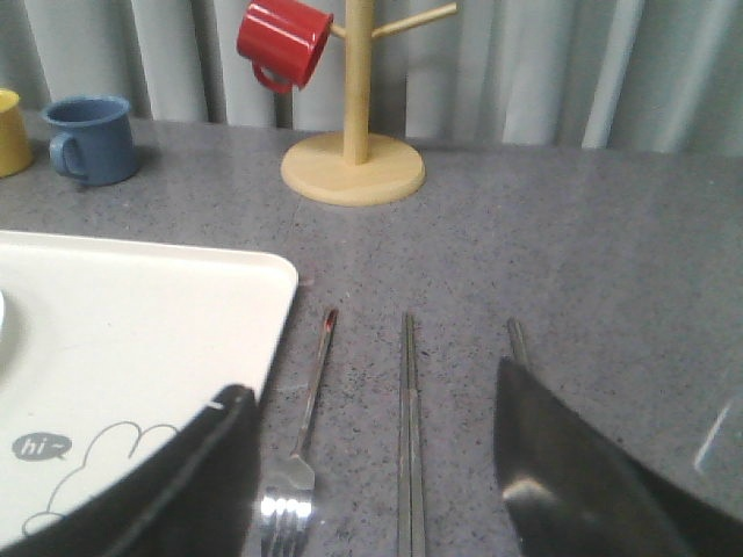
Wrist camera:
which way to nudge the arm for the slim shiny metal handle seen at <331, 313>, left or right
Left.
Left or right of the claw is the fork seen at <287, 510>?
Left.
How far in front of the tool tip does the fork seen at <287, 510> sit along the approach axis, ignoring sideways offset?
Approx. 127 mm.
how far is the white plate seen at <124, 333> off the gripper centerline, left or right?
Left by 169 mm.
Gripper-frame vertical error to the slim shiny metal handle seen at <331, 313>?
Down by 107 mm.
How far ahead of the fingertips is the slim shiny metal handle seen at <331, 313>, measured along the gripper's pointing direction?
Approx. 275 mm.
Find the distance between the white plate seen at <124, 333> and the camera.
Approx. 388 mm.
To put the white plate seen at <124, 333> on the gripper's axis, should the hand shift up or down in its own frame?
Down.
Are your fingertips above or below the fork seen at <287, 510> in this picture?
Above.
